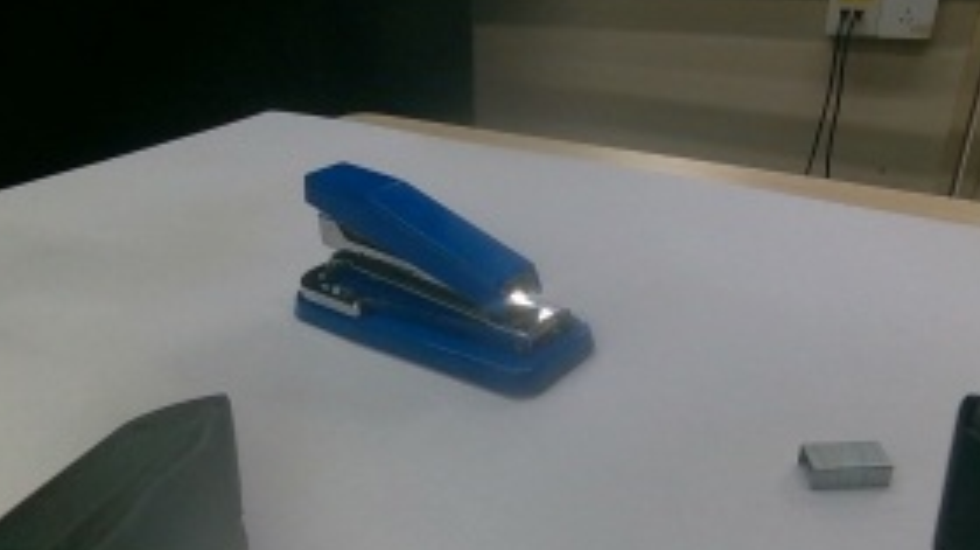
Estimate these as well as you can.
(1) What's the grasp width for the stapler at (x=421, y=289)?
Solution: ~57 millimeters.
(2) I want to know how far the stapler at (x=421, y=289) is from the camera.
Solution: ~304 millimeters.
